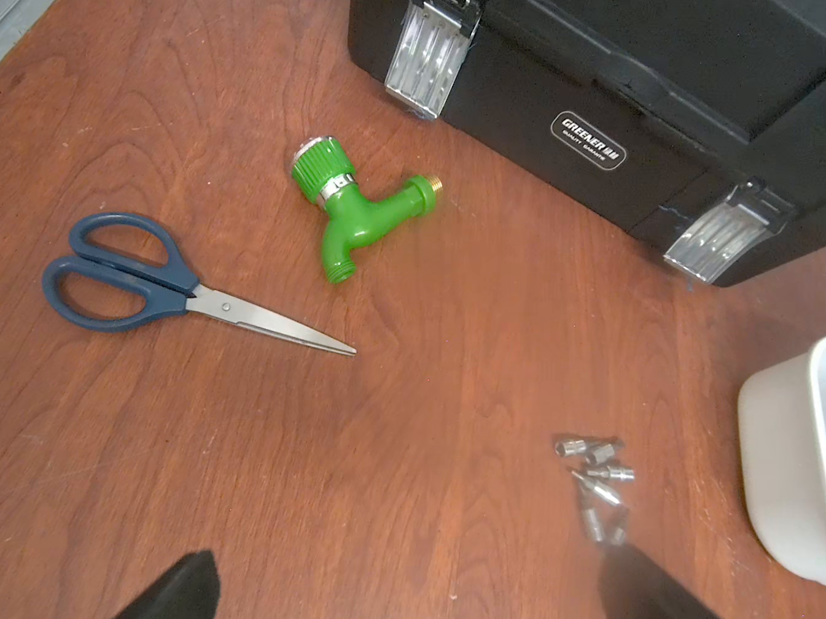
A person stands in front of the camera, facing it. Which of their hands, right or left, is nearer to the black toolbox at (727, 93)?

left

If the black toolbox at (727, 93) had to be moved to sit on the centre marker, should it go right or left?

left

